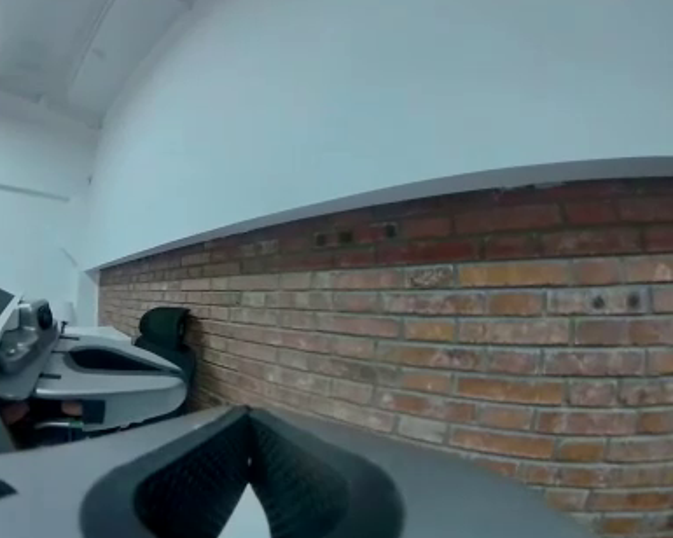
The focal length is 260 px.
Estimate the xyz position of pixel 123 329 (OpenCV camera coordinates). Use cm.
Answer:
(-136.6, 39.5, 133.2)

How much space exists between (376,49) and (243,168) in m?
0.456

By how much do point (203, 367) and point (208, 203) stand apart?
628 mm

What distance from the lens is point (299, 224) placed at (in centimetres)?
75.8

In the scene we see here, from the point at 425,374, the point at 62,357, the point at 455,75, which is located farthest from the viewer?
the point at 425,374

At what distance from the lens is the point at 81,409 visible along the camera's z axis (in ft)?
0.318

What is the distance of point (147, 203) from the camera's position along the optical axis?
38.88 inches

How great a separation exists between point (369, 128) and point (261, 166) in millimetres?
299

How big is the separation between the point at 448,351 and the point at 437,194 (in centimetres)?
33.7

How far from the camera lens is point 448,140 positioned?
46.2 cm

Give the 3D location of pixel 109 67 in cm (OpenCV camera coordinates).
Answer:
(-160.4, -162.0, 126.2)

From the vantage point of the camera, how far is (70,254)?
151.9 cm

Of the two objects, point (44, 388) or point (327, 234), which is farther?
point (327, 234)

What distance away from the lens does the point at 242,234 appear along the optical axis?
866 mm

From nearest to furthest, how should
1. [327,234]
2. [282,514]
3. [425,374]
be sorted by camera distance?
[282,514]
[425,374]
[327,234]

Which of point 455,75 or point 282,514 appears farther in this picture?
point 455,75

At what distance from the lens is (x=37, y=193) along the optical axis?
126.5 centimetres

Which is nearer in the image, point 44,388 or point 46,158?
point 44,388

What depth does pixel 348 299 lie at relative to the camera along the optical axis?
0.668 m

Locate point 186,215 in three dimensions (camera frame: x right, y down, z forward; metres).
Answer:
(-0.516, -0.195, 0.817)

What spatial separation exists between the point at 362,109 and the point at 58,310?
249.3cm

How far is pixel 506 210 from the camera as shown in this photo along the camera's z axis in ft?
1.728

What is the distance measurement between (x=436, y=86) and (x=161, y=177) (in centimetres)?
104.4
